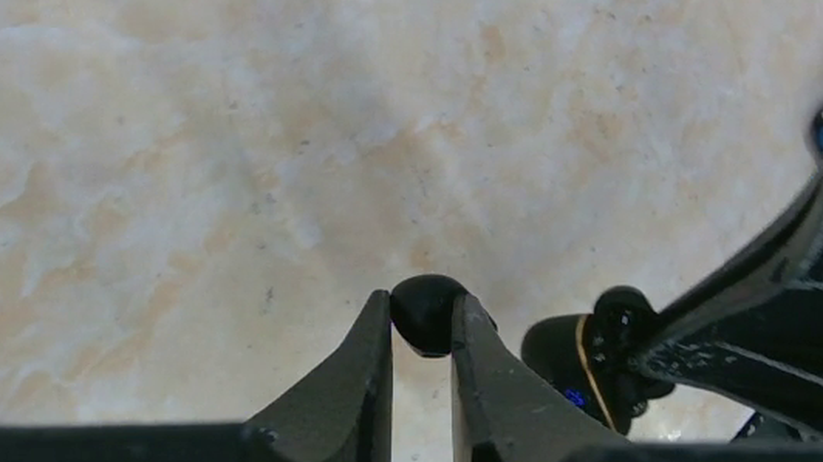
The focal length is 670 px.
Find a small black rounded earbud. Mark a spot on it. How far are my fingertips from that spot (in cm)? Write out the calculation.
Where the fingertips would meet: pixel (425, 312), depth ≈ 14.9 cm
Small black rounded earbud: pixel (427, 312), depth ≈ 14.5 cm
Ahead = object depth - fingertip depth = 14.5 - 14.9 = -0.4 cm
Right of the fingertips ≈ 0.0 cm
Down from the fingertips ≈ 0.0 cm
Distance = √(ahead² + right² + down²) = √((-0.4)² + 0.0² + 0.0²) = 0.4 cm
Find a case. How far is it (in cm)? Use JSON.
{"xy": [580, 357], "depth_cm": 23.4}
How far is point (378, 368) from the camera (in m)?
0.101
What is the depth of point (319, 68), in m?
0.284
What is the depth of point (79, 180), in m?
0.235
